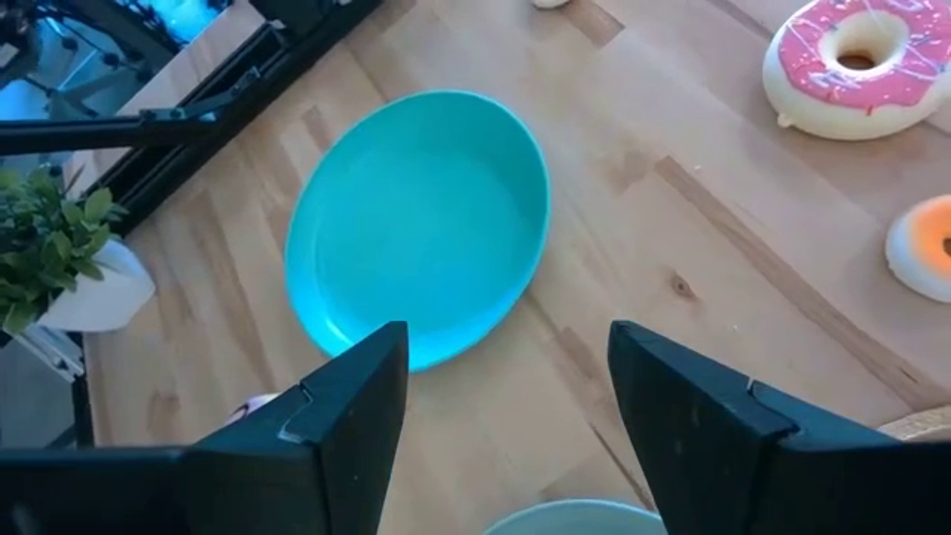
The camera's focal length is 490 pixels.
[request] Ranking the objects by how close they appear to the image's bottom edge, closest first, does the tiny orange donut located at x=919, y=235 rank above the pink-iced donut located at x=840, y=98?
[reply] yes
[request] If the robot's rightward approach in the camera view was meant to end in line with the pink-iced donut located at x=840, y=98, which error did it make, overshot or stopped short?
[reply] stopped short
